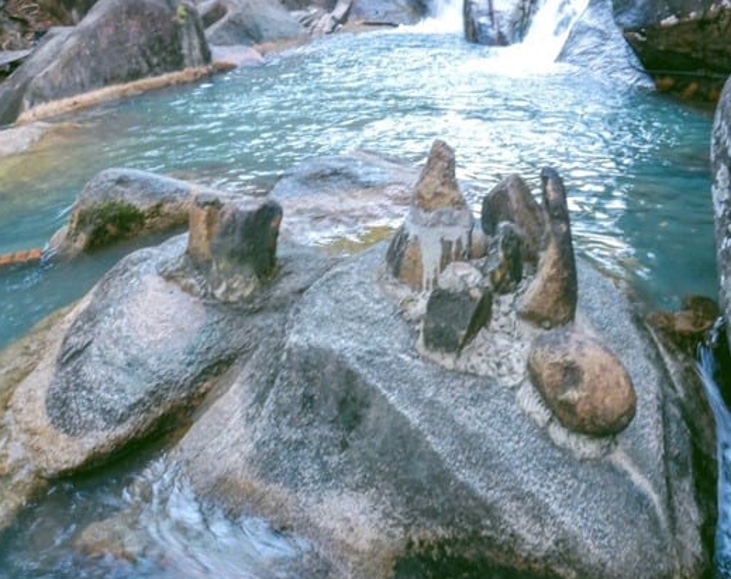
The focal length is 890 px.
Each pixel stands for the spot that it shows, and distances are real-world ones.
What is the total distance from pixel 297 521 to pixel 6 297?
3.42 meters

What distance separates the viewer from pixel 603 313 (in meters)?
4.20

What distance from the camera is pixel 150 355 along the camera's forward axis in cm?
447

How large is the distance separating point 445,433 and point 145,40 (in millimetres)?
9906

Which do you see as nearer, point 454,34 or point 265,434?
point 265,434

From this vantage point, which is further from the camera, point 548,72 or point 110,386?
point 548,72

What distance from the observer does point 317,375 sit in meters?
3.84

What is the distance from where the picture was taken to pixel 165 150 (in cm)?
944

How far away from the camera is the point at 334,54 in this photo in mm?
14008

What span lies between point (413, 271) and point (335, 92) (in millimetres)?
7910

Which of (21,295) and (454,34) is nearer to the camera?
(21,295)

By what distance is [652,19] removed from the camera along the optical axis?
987cm

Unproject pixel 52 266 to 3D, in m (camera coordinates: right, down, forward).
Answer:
(-2.27, -0.17, 6.45)

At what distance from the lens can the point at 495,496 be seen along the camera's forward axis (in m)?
3.36

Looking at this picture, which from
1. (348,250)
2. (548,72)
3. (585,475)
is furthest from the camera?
(548,72)

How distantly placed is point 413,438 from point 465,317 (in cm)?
55

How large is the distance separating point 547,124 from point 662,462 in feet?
21.1

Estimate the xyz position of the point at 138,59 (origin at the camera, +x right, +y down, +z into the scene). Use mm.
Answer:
(-3066, -3106, 11934)

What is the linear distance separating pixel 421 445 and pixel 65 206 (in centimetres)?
555

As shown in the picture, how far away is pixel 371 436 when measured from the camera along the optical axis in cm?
365

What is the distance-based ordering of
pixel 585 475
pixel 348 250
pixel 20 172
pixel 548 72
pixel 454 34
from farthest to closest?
pixel 454 34, pixel 548 72, pixel 20 172, pixel 348 250, pixel 585 475

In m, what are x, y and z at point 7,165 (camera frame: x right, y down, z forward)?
(-3.63, -1.26, 8.96)

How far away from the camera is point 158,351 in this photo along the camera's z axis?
448 cm
